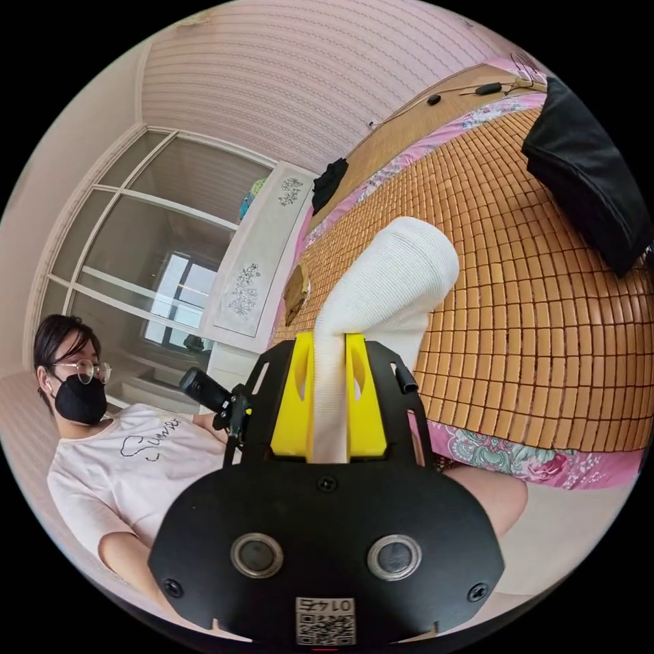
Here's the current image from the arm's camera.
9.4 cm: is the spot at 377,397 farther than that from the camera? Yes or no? No
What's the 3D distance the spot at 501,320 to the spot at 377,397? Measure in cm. 30.5 cm
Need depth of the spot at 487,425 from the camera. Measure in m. 0.203 m
